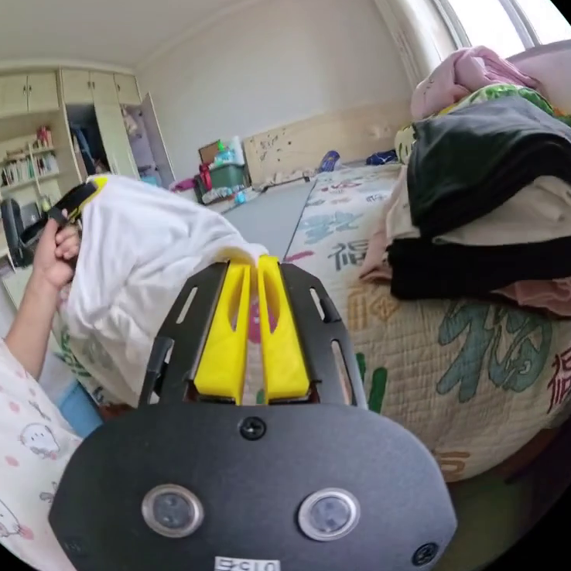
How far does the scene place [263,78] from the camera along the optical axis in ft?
6.73

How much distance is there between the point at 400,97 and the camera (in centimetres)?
188.1

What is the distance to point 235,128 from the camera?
2453mm

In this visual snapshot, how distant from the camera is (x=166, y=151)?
271.1 centimetres

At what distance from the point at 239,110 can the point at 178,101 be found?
1.09 m

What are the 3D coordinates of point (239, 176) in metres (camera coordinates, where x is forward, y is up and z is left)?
(2.604, 1.441, 0.586)

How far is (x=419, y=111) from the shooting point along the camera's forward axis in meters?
1.00

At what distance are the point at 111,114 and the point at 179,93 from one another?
3.658 ft

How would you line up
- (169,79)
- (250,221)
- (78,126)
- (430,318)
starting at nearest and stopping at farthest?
(430,318) < (250,221) < (78,126) < (169,79)

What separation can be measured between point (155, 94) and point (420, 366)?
4.37 metres

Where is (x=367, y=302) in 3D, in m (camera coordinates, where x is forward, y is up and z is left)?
(0.285, -0.024, -0.109)

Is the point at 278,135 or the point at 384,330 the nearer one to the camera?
the point at 384,330

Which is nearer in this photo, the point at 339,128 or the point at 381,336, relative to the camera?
the point at 381,336

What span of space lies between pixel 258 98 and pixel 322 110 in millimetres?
871

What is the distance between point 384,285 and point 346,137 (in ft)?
8.93

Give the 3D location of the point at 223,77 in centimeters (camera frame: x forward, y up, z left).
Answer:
(208.0, 288.8, 77.5)

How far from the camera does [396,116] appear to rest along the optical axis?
2.01 m

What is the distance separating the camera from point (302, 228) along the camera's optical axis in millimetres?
570

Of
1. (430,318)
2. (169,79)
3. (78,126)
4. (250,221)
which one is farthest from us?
(169,79)

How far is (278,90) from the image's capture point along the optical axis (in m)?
2.12

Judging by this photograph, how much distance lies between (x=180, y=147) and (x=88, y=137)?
146.8 cm

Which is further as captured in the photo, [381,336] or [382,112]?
[382,112]

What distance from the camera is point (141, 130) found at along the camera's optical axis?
2514 mm
